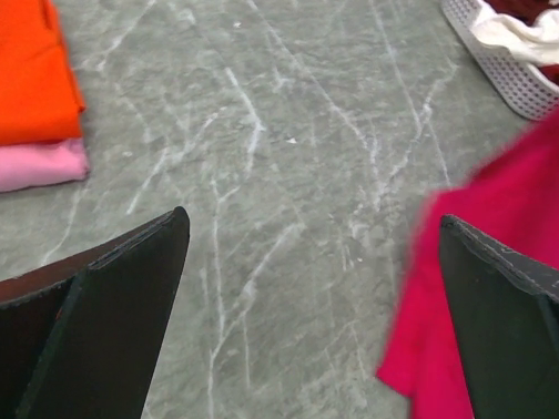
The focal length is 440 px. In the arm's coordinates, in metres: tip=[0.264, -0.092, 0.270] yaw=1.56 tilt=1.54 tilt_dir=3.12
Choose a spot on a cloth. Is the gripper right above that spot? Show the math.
Cloth: pixel (28, 101)
Going straight down, the gripper lands at: (208, 378)
Offset right in the image ~ -0.189 m
Offset up in the image ~ 0.180 m
Image right, in the arm's axes = (cos(yaw), sin(yaw)) = (cos(1.56), sin(1.56)) = (0.011, 1.000)
Image up, in the arm's axes = (-sin(yaw), cos(yaw)) = (-1.000, 0.011)
Move = offset right * image right + offset up * image up = -0.189 * (0.011, 1.000) + 0.180 * (-1.000, 0.011) = (-0.182, -0.187) m
New position = tip + move = (0.264, -0.092) + (-0.182, -0.187) = (0.082, -0.279) m
Length of the move = sqrt((-0.182)**2 + (-0.187)**2) = 0.261 m
Lined up (within 0.02 m)? 0.261 >= 0.02, so no
